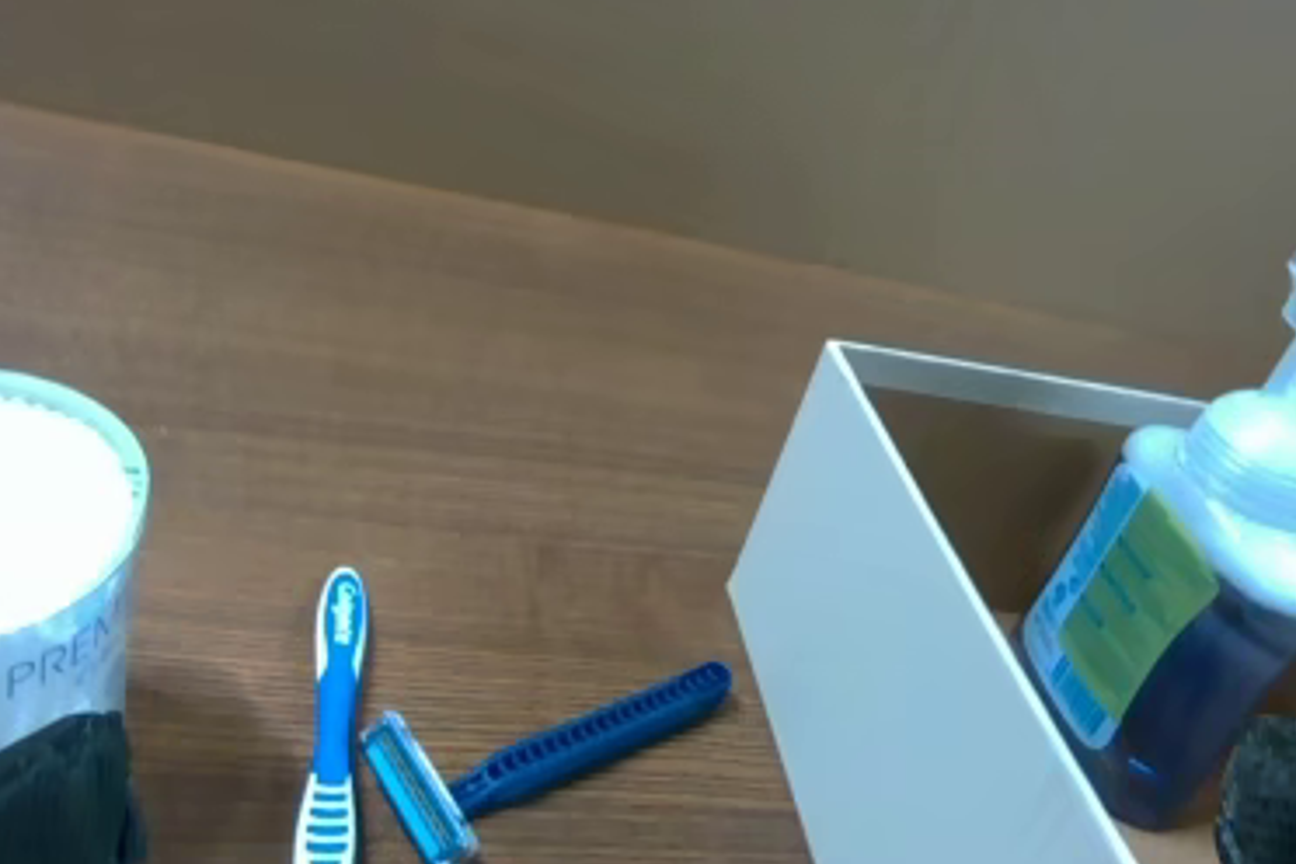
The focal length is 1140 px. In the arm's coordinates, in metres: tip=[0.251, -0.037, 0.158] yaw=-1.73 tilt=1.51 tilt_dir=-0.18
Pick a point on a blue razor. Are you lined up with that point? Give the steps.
Blue razor: pixel (649, 715)
Where the gripper would land if it went straight down: below the image
Error right in the image ≈ 0.037 m
Error up in the image ≈ 0.163 m
Image right, in the arm's axes = (cos(yaw), sin(yaw)) = (cos(-1.73), sin(-1.73)) = (-0.159, -0.987)
Image up, in the arm's axes = (-sin(yaw), cos(yaw)) = (0.987, -0.159)
Move = error right × image right + error up × image up = 0.037 × (-0.159, -0.987) + 0.163 × (0.987, -0.159) = (0.155, -0.062) m
Target = tip + move = (0.251, -0.037) + (0.155, -0.062) = (0.406, -0.099) m
Length of the move = √(0.155² + (-0.062)²) = 0.167 m
Lined up (within 0.02 m)? 0.167 ≥ 0.02, so no
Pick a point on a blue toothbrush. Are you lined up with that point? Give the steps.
Blue toothbrush: pixel (346, 625)
Where the gripper would land if it went straight down: below the image
Error right in the image ≈ -0.051 m
Error up in the image ≈ 0.172 m
Image right, in the arm's axes = (cos(yaw), sin(yaw)) = (cos(-1.73), sin(-1.73)) = (-0.159, -0.987)
Image up, in the arm's axes = (-sin(yaw), cos(yaw)) = (0.987, -0.159)
Move = error right × image right + error up × image up = -0.051 × (-0.159, -0.987) + 0.172 × (0.987, -0.159) = (0.178, 0.023) m
Target = tip + move = (0.251, -0.037) + (0.178, 0.023) = (0.429, -0.014) m
Length of the move = √(0.178² + 0.023²) = 0.179 m
Lined up (within 0.02 m)? 0.179 ≥ 0.02, so no
